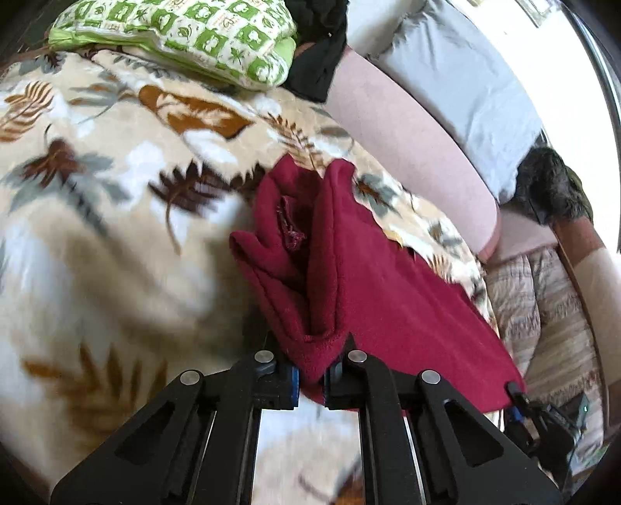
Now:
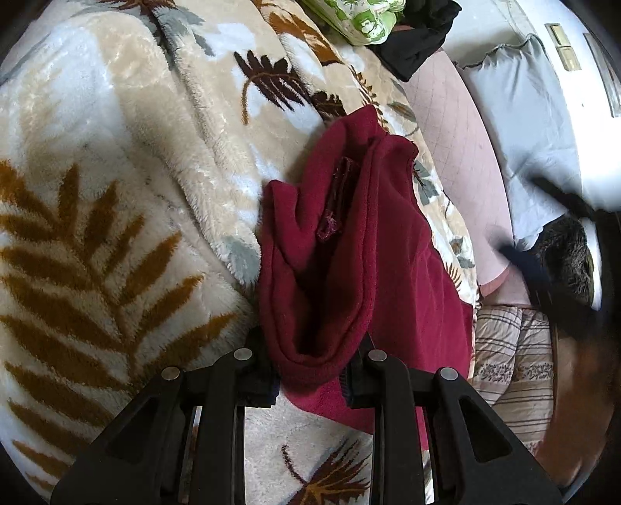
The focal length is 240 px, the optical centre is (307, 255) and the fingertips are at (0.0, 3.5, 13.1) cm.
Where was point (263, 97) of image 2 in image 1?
[186, 216]
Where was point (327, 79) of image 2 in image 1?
[239, 154]
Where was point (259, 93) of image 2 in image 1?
[181, 213]
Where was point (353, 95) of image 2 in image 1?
[273, 152]
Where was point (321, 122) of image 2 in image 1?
[245, 206]
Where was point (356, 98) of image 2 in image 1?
[276, 153]
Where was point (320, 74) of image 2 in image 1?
[230, 156]
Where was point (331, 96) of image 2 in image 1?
[247, 175]
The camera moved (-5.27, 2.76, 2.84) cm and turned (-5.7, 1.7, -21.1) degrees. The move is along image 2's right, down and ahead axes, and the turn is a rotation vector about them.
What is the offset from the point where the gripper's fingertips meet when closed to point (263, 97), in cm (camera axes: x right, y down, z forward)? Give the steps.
Match in image 1: (186, 216)
Lens distortion: too large to triangulate
Estimated depth ≈ 14.0 cm
Right of the camera ≈ -3.1 cm
Down from the camera ≈ -11.0 cm
From the fingertips = (right, down, depth) − fingertips = (-3.1, -11.0, 14.0) − (0.0, 3.5, 13.1) = (-3.1, -14.5, 0.9) cm
If I closed now, would that point be between the fingertips? no
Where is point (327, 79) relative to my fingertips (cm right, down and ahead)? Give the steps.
Match in image 1: (239, 154)
Lens distortion: too large to triangulate
Estimated depth ≈ 20.3 cm
Right of the camera ≈ 2.1 cm
Down from the camera ≈ -18.5 cm
From the fingertips = (right, down, depth) − fingertips = (2.1, -18.5, 20.3) − (0.0, 3.5, 13.1) = (2.1, -22.0, 7.2) cm
If I closed now, would that point be between the fingertips? no
